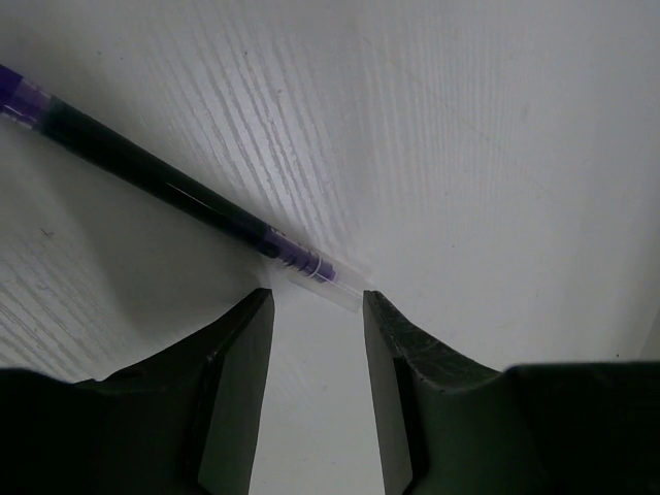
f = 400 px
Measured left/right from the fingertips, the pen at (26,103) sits 61 millimeters left.
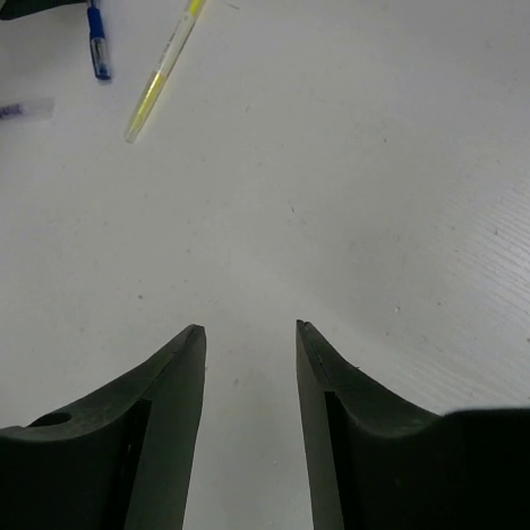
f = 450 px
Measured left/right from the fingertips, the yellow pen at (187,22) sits 52 millimeters left.
